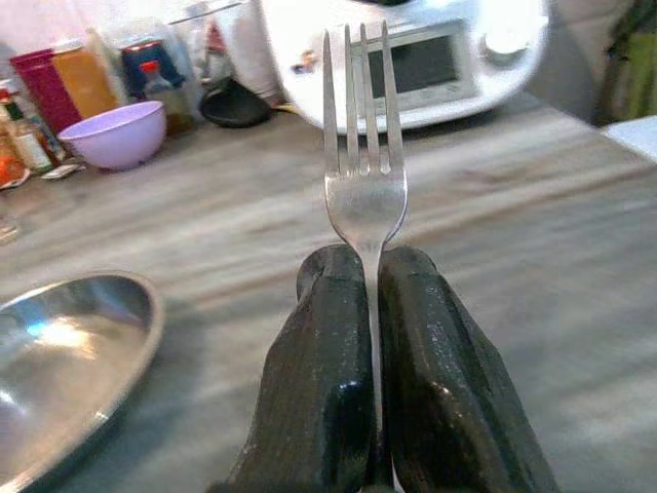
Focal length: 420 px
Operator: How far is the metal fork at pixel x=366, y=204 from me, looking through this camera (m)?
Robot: 0.113 meters
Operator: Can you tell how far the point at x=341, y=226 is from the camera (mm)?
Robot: 113 millimeters
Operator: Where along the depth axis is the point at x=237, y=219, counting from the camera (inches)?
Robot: 14.0 inches
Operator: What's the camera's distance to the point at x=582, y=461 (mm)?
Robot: 140 millimeters
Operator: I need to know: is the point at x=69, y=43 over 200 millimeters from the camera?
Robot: yes
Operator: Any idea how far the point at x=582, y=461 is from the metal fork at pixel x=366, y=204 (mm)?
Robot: 116 millimeters
